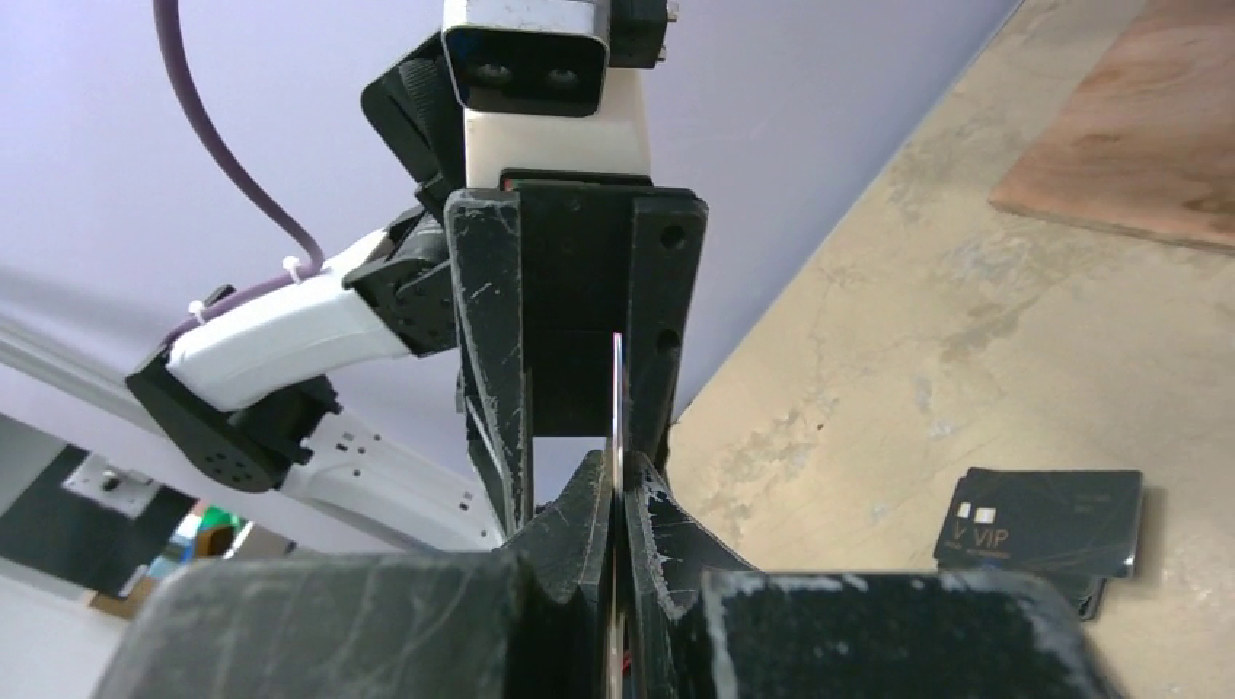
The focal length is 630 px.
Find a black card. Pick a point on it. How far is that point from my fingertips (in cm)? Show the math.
Where the fingertips would meet: pixel (621, 470), depth ≈ 14.8 cm
Black card: pixel (1036, 520), depth ≈ 32.6 cm
Ahead = object depth - fingertip depth = 32.6 - 14.8 = 17.8 cm
Right of the fingertips ≈ 21.4 cm
Down from the fingertips ≈ 5.8 cm
Total distance = √(ahead² + right² + down²) = √(17.8² + 21.4² + 5.8²) = 28.4 cm
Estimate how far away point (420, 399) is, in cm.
80.9
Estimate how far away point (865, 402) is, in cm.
50.4
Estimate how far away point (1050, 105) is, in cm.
50.3
